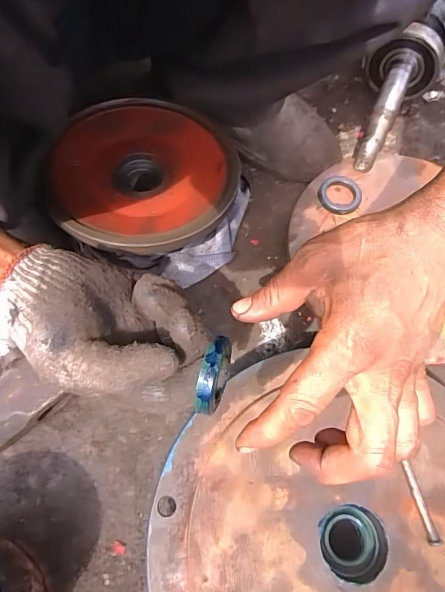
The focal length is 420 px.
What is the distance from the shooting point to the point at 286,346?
1.457 ft

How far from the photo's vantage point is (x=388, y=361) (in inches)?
8.49

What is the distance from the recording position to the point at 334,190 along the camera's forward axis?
463mm

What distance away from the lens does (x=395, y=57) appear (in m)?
0.516

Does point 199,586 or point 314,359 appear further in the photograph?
point 199,586

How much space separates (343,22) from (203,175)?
0.673 ft

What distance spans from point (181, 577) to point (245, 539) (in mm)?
52

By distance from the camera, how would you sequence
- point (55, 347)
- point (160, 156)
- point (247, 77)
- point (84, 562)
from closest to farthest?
point (55, 347) < point (84, 562) < point (247, 77) < point (160, 156)

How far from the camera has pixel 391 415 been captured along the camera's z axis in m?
0.216

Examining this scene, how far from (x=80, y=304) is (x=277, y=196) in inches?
12.70

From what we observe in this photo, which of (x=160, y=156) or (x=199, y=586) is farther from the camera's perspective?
(x=160, y=156)

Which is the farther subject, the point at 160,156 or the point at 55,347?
the point at 160,156

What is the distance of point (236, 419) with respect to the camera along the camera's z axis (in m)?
0.349

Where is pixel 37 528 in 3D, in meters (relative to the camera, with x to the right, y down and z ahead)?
(-0.159, 0.200, 0.365)

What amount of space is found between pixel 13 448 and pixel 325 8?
434 mm

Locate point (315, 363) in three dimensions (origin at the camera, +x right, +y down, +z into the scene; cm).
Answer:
(4.8, 3.5, 21.8)

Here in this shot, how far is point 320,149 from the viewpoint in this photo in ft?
1.686

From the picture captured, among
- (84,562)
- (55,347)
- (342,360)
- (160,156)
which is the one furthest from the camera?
(160,156)

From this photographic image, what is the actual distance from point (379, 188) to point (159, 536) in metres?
0.398

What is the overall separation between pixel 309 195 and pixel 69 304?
29.5cm

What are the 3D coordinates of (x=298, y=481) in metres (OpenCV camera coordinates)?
(0.060, 0.146, 0.333)

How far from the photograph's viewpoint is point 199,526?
315mm

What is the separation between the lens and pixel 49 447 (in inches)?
15.37
